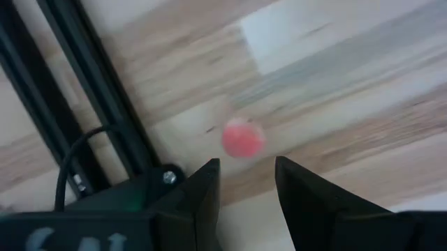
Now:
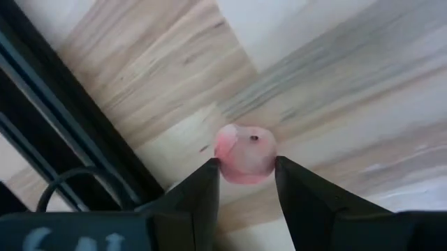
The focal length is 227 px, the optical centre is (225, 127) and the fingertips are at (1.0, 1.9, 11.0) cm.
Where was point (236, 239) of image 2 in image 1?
[229, 213]
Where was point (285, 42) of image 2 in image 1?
[289, 55]
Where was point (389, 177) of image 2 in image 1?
[344, 156]
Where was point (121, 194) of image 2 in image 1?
[131, 163]
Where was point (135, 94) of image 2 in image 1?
[161, 81]
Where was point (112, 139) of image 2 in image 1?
[131, 116]
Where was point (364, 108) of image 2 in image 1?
[336, 103]
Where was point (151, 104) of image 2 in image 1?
[171, 91]
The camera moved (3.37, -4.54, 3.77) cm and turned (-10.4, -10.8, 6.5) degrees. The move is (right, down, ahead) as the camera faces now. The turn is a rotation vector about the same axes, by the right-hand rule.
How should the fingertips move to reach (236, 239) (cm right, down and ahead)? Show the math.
Match in image 1: (229, 213)
Lens distortion: small
Corrected for the turn = (229, 213) rotated by (10.4, 10.8, -6.5) degrees = (278, 167)
Disparity in y = 167 - 239 = -72 px
Pixels from centre = 167 - 127 = 40 px
Depth = (focal length * move down - pixels from centre * move ahead) / disparity = (227 * (-4.54) - 40 * 3.77) / (-72) = (-1030.58 - 150.8) / (-72) = -1181.38 / (-72) = 16.4 cm
Right of the camera = (x - centre x) * depth / focal length = (236 - 225) * 16.4 / 227 = 0.8 cm
Down from the camera = (y - centre y) * depth / focal length = (239 - 127) * 16.4 / 227 = 8.1 cm
Offset = (right, down, depth) - fingertips = (0.8, 8.1, 16.4) - (1.0, 1.9, 11.0) = (-0.2, 6.2, 5.4) cm
Is that point where the fingertips would close? no
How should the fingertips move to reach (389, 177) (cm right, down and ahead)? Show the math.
Match in image 1: (344, 156)
Lens distortion: small
Corrected for the turn = (344, 156) rotated by (10.4, 10.8, -6.5) degrees = (406, 98)
Disparity in y = 98 - 177 = -79 px
Pixels from centre = 98 - 127 = -29 px
Depth = (focal length * move down - pixels from centre * move ahead) / disparity = (227 * (-4.54) - (-29) * 3.77) / (-79) = (-1030.58 - (-109.33)) / (-79) = -921.25 / (-79) = 11.7 cm
Right of the camera = (x - centre x) * depth / focal length = (389 - 225) * 11.7 / 227 = 8.5 cm
Down from the camera = (y - centre y) * depth / focal length = (177 - 127) * 11.7 / 227 = 2.6 cm
Offset = (right, down, depth) - fingertips = (8.5, 2.6, 11.7) - (1.0, 1.9, 11.0) = (7.5, 0.7, 0.7) cm
Is that point where the fingertips would close? no
